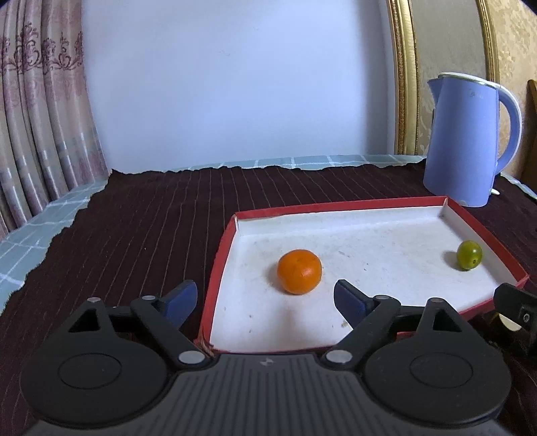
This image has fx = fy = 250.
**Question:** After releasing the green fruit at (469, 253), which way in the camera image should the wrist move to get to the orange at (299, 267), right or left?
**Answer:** Left

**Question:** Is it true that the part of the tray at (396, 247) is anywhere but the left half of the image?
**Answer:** Yes

